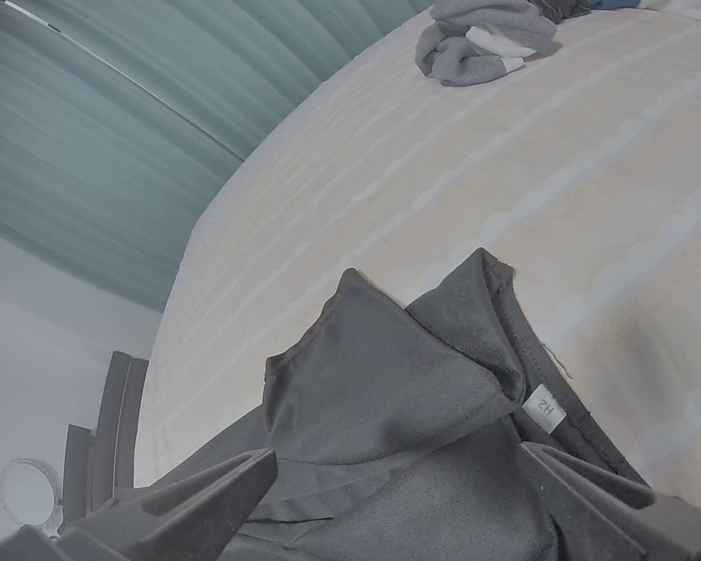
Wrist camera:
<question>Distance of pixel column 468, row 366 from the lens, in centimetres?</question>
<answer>About 12 cm from the camera.</answer>
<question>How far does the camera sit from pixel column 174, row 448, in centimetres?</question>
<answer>37 cm, roughly.</answer>
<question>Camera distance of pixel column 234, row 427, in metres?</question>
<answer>That's 0.26 m.</answer>
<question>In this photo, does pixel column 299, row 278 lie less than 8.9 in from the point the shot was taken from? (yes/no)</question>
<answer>No.</answer>
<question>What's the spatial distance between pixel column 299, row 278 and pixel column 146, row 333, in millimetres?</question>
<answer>Best guess: 2434 mm.</answer>
